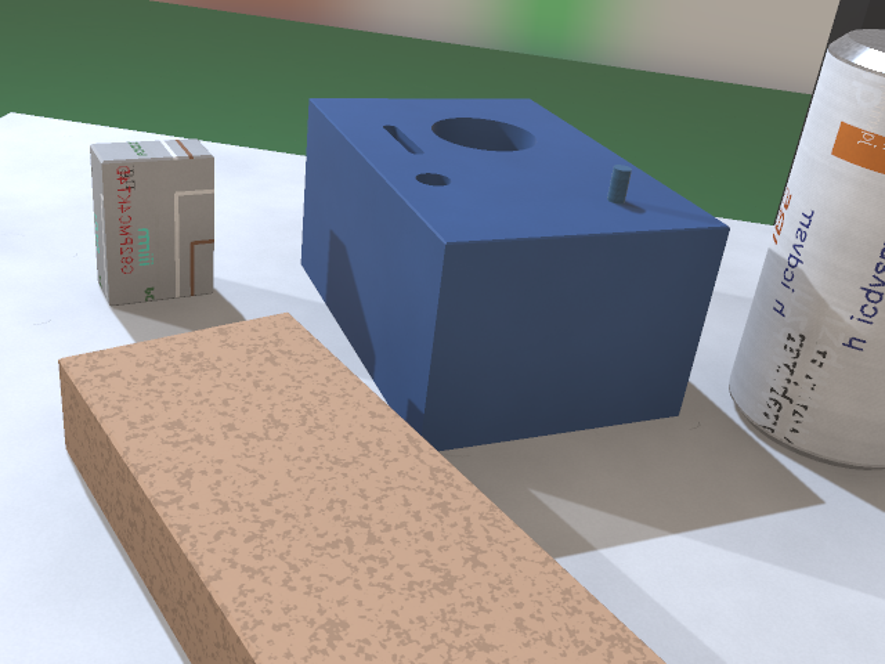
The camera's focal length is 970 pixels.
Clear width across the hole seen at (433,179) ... 1.1 cm
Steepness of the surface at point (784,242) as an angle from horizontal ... 90°
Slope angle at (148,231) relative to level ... 90°
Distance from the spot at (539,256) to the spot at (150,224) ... 14.4 cm
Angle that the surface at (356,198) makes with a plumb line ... 0°
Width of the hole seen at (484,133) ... 3.7 cm
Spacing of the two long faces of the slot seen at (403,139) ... 0.5 cm
